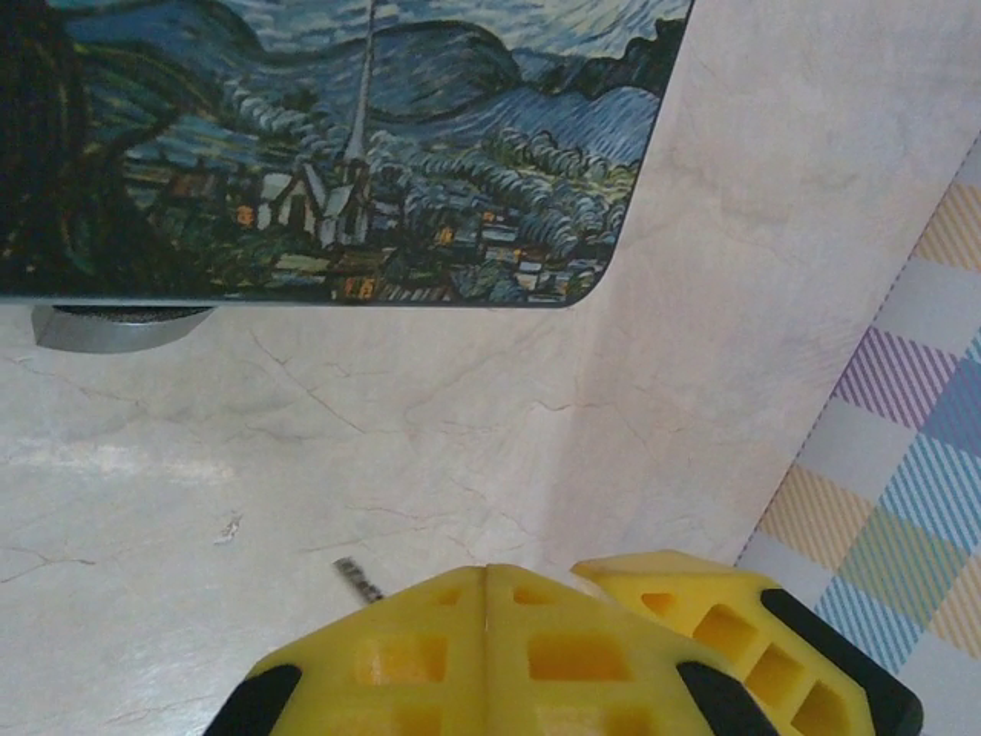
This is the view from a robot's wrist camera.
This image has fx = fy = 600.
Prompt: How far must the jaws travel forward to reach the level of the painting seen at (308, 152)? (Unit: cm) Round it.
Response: 2cm

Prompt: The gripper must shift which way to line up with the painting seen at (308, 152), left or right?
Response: left

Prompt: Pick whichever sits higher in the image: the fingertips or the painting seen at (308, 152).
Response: the painting seen at (308, 152)

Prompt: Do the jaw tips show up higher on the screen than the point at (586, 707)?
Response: yes

